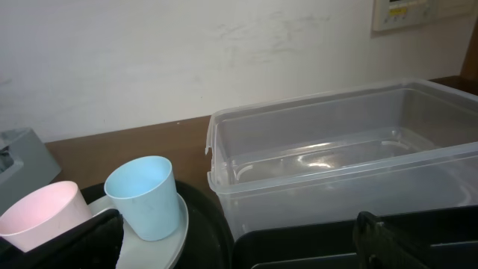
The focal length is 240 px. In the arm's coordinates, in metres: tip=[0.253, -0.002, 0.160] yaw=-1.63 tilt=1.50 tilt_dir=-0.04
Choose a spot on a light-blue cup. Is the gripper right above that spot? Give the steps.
Light-blue cup: pixel (140, 186)
Going straight down, the gripper lands: below the picture
Error right in the picture ≈ -0.148 m
Error up in the picture ≈ 0.174 m
Picture right, in the arm's axes = (cos(yaw), sin(yaw)) = (cos(-1.63), sin(-1.63)) = (-0.059, -0.998)
Picture up, in the arm's axes = (-sin(yaw), cos(yaw)) = (0.998, -0.059)
Move = error right · picture right + error up · picture up = -0.148 · (-0.059, -0.998) + 0.174 · (0.998, -0.059) = (0.182, 0.137) m
New position = tip + move = (0.253, -0.002) + (0.182, 0.137) = (0.435, 0.135) m
Length of the move = √(0.182² + 0.137²) = 0.228 m
Lined up (within 0.02 m)? 0.228 ≥ 0.02, so no
